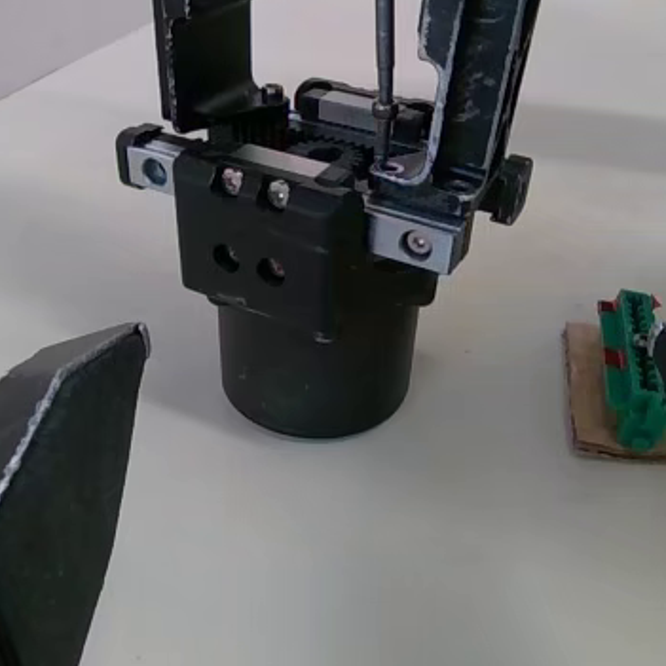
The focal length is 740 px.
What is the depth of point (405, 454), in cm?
17.5
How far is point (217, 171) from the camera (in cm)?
13.6
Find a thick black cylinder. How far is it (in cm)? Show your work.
Location: (302, 388)
Endpoints: (222, 371), (410, 371)
Size in the image = 410 - 222 = 188 px
True size ≈ 4.5 cm
Distance = focal length * true size / size in the image = 740 * 4.5 / 188 = 17.7 cm
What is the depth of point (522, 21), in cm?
11.9
